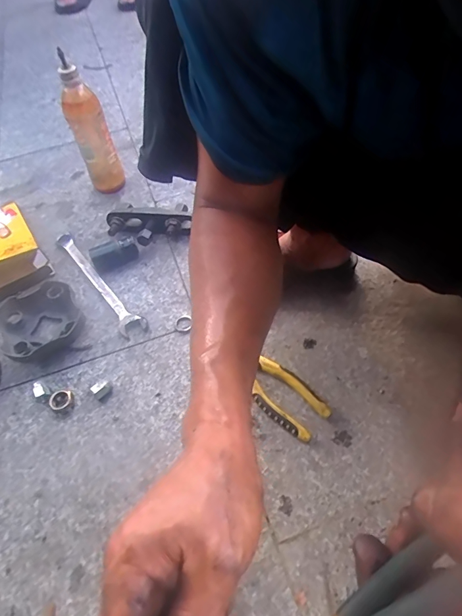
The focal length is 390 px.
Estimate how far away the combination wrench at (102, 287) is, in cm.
63.5
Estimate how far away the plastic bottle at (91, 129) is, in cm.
69.2
